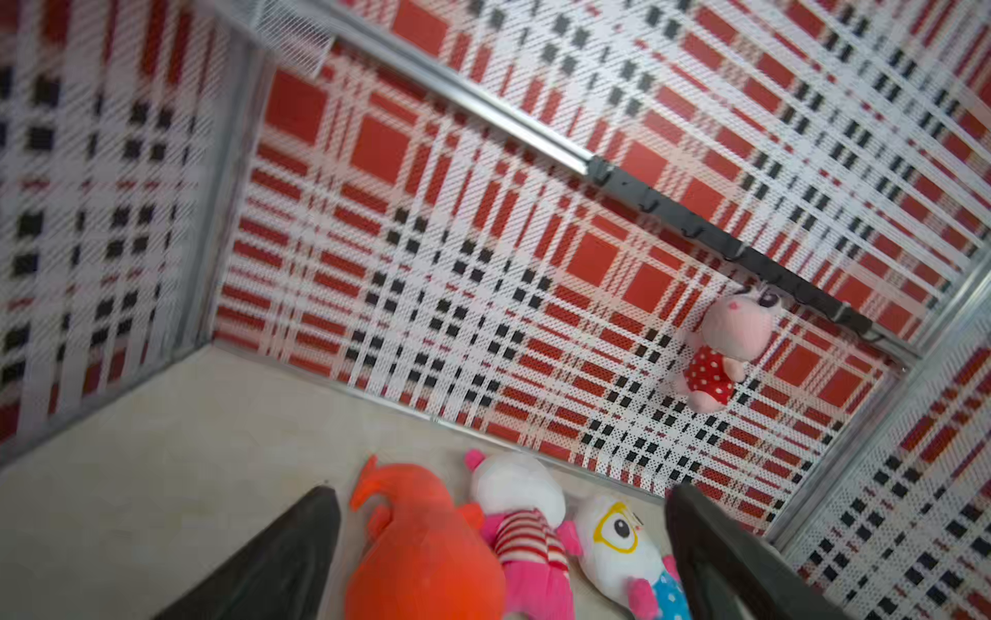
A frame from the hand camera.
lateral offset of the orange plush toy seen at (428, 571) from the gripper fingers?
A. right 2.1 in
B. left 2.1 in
B
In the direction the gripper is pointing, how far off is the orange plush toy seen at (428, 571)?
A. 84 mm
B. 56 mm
A
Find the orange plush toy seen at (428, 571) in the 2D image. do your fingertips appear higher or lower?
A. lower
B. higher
B
